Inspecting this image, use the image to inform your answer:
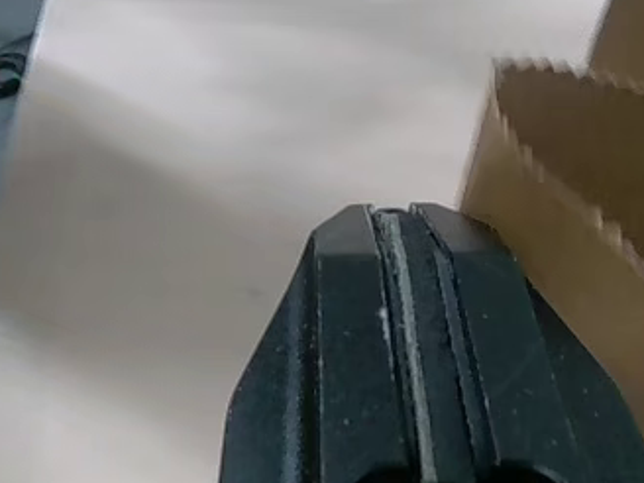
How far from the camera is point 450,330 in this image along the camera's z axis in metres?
0.067

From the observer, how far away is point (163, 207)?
242 mm

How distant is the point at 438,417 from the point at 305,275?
0.021 meters

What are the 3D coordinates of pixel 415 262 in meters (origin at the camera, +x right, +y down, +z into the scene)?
(0.009, 0.002, 0.074)

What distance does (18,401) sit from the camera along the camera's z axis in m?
0.204

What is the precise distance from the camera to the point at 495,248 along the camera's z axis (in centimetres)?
7.5

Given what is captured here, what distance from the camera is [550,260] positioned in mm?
80

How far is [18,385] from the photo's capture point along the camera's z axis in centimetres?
20.6

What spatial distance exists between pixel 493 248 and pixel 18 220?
0.198 m

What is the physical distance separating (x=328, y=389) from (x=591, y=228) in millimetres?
33

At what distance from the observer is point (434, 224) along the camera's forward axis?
8.0 centimetres

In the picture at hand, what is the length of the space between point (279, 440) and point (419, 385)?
1.2 cm

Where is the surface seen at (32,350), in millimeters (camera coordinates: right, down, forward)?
(-78, 29, 212)

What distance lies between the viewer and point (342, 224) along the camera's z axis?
0.081 m

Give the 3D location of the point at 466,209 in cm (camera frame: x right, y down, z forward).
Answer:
(1.6, -0.4, 8.7)

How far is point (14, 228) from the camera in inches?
9.37
